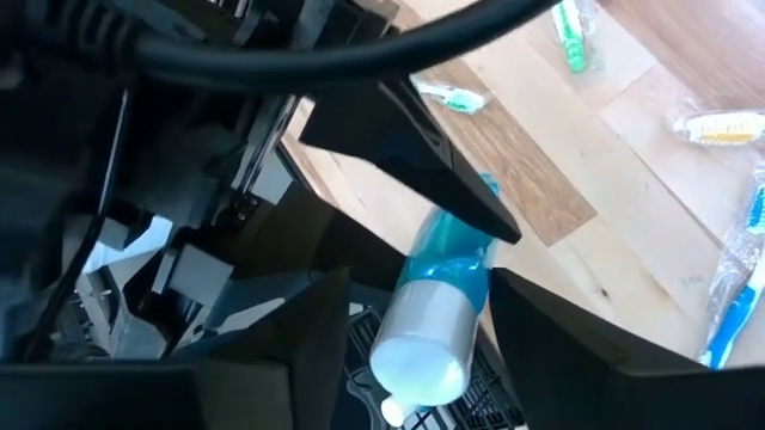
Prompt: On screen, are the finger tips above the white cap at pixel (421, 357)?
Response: Yes.

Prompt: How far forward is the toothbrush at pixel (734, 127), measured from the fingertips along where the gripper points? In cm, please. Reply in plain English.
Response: The fingertips would draw level with the toothbrush at pixel (734, 127) after a forward move of 11.9 centimetres.

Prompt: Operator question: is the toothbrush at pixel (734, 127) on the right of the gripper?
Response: yes

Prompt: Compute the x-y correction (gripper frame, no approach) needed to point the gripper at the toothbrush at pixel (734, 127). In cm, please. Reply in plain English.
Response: The alignment correction needed for the toothbrush at pixel (734, 127) in gripper coordinates is 18.2 centimetres to the right and 2.8 centimetres up.

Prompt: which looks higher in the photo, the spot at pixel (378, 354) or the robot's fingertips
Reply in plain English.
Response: In the photo, the robot's fingertips appear higher than the spot at pixel (378, 354).

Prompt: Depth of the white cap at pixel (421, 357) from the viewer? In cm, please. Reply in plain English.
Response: From the lens, the white cap at pixel (421, 357) is about 8.6 centimetres away.

